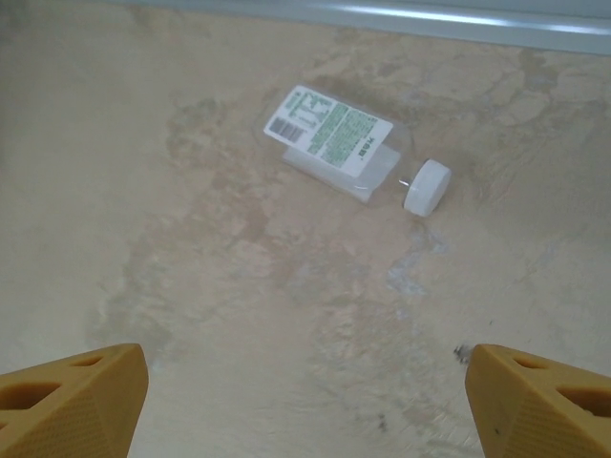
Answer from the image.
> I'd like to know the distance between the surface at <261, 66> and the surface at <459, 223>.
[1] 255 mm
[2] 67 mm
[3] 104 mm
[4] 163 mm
1
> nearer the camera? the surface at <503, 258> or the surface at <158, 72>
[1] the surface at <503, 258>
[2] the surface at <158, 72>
1
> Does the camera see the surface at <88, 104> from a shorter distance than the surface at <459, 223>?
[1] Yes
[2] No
2
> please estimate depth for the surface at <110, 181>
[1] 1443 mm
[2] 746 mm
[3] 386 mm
3
